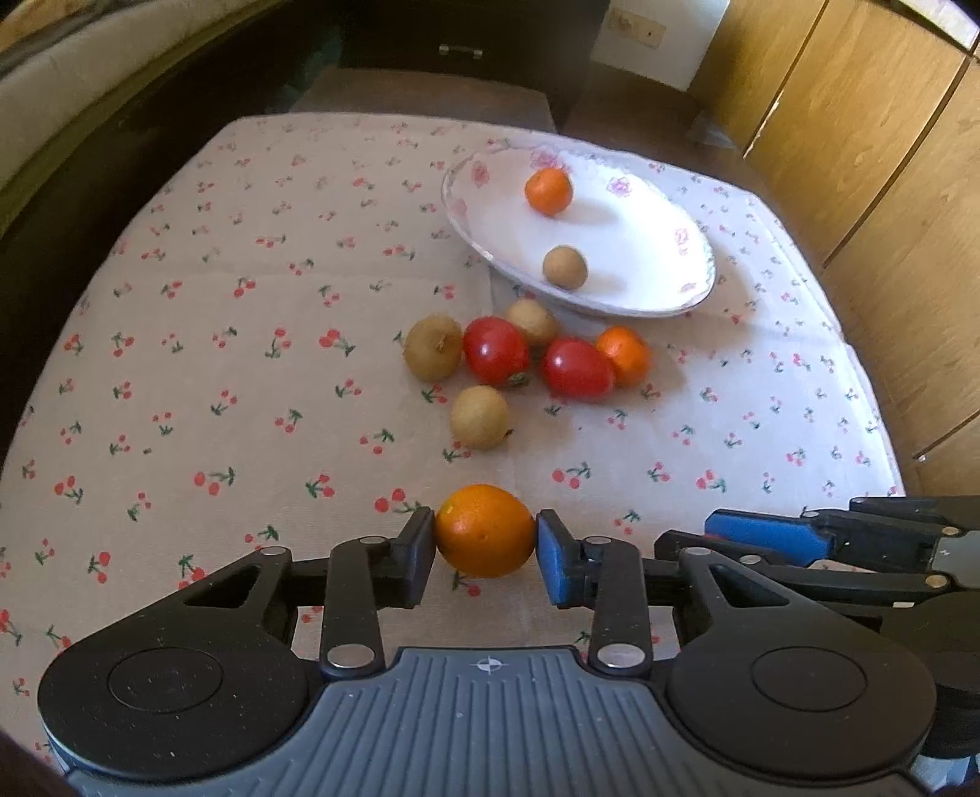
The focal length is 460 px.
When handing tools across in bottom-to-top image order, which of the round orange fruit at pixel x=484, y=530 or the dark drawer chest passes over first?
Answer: the round orange fruit
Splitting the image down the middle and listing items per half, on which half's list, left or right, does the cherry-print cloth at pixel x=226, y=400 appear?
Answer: left
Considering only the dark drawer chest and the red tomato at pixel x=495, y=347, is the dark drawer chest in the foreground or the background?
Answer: the background
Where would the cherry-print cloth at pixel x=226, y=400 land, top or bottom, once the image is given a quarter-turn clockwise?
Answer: top
